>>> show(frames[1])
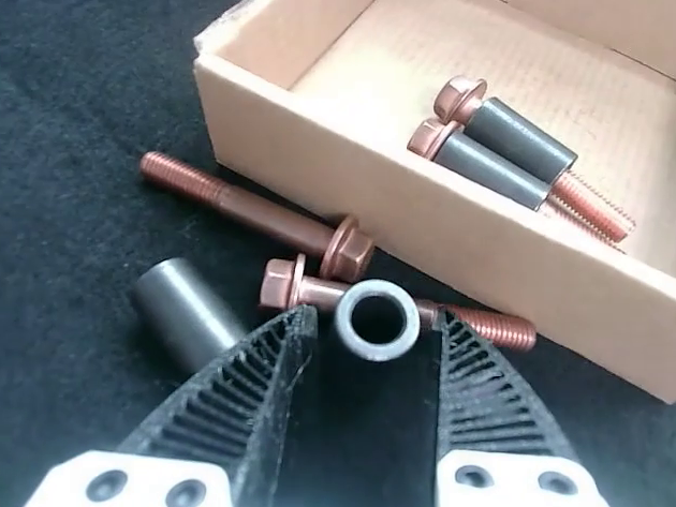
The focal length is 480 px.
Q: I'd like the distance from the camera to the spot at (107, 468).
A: approx. 75 millimetres
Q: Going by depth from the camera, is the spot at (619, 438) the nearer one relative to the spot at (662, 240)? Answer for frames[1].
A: yes
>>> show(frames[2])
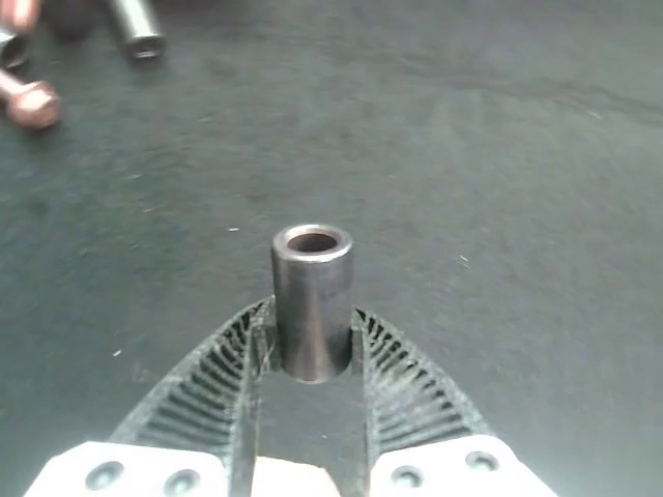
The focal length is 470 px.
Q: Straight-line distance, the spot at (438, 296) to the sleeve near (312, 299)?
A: approx. 135 millimetres
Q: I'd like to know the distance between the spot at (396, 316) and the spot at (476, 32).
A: approx. 170 millimetres
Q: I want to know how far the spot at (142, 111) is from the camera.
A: approx. 225 millimetres
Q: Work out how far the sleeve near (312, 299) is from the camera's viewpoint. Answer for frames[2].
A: approx. 113 millimetres
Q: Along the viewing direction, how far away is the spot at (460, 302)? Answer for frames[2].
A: approx. 236 millimetres
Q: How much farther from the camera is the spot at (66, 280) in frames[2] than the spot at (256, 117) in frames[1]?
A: 80 millimetres
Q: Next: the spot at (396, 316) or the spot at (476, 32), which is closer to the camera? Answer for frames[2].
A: the spot at (396, 316)
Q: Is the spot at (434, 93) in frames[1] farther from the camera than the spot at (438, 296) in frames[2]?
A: no
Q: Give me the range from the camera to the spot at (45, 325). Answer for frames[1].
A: approx. 126 millimetres
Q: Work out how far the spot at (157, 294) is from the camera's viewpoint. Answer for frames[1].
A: approx. 119 millimetres
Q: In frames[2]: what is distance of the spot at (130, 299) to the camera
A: approx. 209 millimetres
